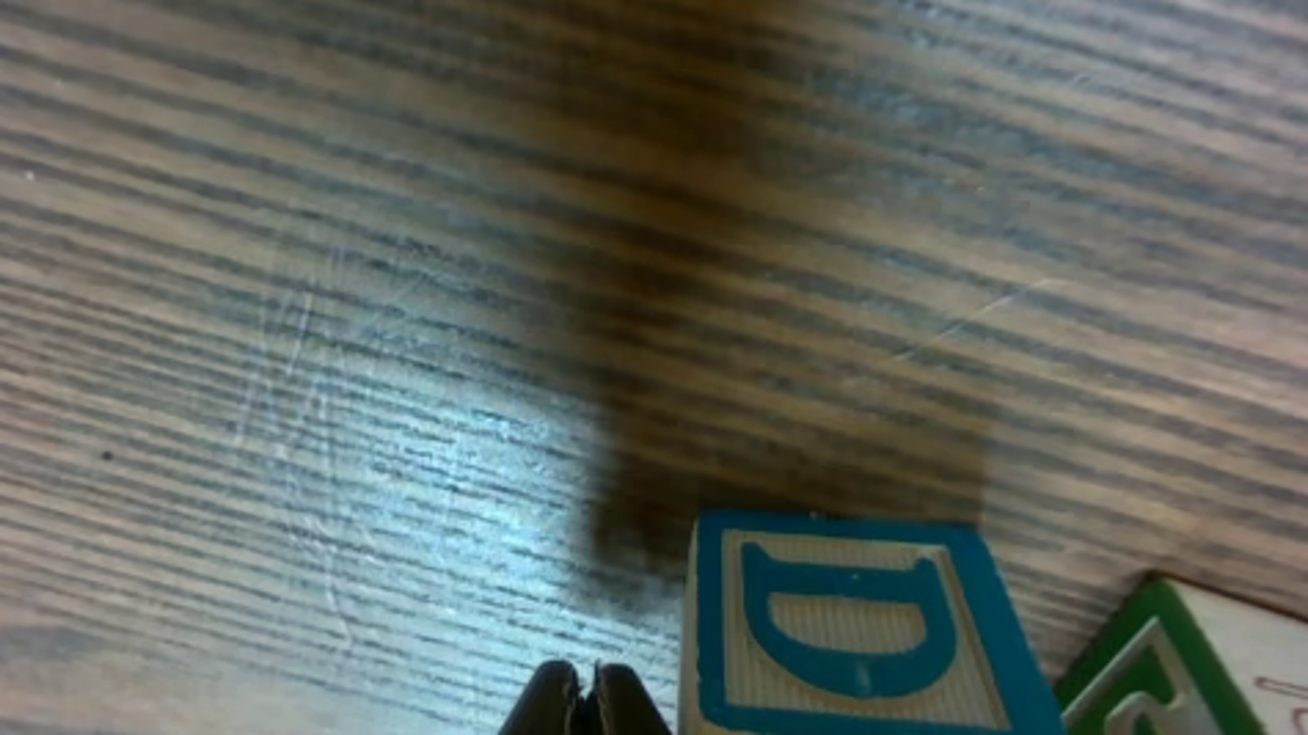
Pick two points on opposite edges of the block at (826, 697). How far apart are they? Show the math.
Real span ≈ 3.2 cm
Opposite edges: (684, 697), (1053, 697)
Span in pixels = 1053 - 684 = 369 px
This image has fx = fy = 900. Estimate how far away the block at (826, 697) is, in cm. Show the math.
Depth = focal length * real span / span in pixels = 900 * 3.2 / 369 = 7.8 cm
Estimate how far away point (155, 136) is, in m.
0.083
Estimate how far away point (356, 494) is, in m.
0.101
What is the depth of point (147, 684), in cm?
12.1
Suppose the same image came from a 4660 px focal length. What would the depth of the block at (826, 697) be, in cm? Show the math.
Depth = focal length * real span / span in pixels = 4660 * 3.2 / 369 = 40.4 cm
